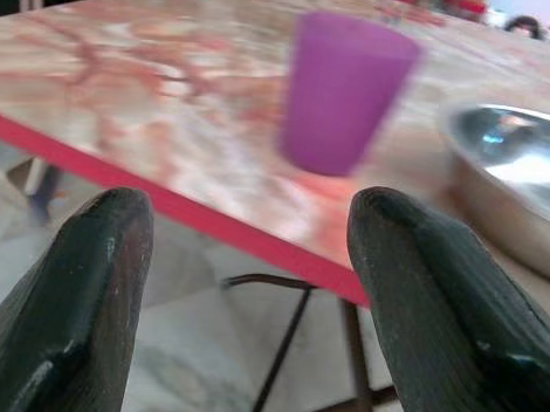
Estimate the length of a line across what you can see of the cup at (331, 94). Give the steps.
Actual size ≈ 5.8 cm
Endpoints: (289, 82), (388, 111)
Size in pixels = √((388 − 289)² + (111 − 82)²) = 103 px
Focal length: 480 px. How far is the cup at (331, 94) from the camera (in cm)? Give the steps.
Distance = focal length × actual size ÷ size in pixels = 480 × 5.8 ÷ 103 = 27.0 cm
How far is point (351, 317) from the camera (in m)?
0.551
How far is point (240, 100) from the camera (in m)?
0.356
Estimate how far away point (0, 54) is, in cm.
34.5
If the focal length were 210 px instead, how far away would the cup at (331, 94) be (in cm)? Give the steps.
Distance = focal length × actual size ÷ size in pixels = 210 × 5.8 ÷ 103 = 11.8 cm
